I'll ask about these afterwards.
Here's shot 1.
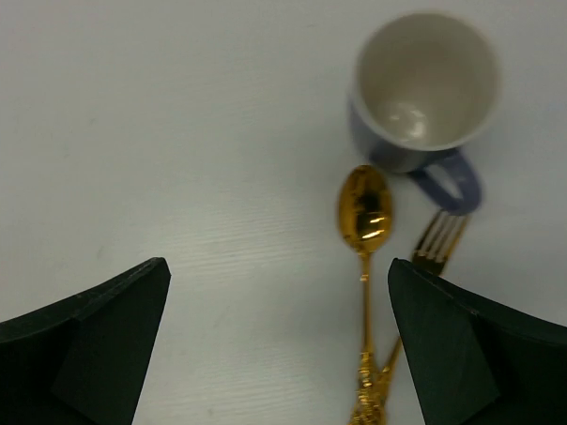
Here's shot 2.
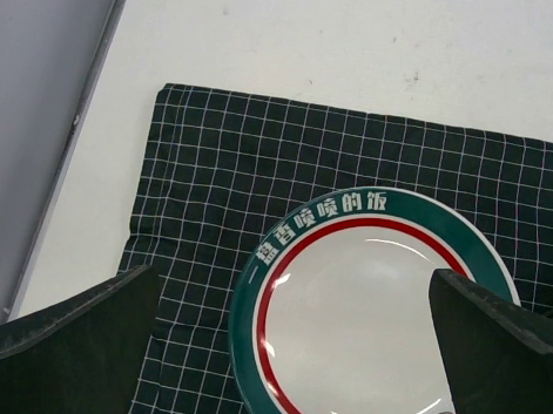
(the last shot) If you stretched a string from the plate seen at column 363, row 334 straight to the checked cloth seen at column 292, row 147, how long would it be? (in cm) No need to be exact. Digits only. 16
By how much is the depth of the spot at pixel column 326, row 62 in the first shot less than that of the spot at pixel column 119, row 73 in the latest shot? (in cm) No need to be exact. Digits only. 12
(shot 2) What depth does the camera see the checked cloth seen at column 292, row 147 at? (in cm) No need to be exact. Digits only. 39
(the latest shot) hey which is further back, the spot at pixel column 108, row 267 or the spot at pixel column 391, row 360 spot at pixel column 108, row 267
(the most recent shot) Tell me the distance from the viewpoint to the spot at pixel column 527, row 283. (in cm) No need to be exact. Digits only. 34
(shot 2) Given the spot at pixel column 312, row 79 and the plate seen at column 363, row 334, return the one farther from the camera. spot at pixel column 312, row 79
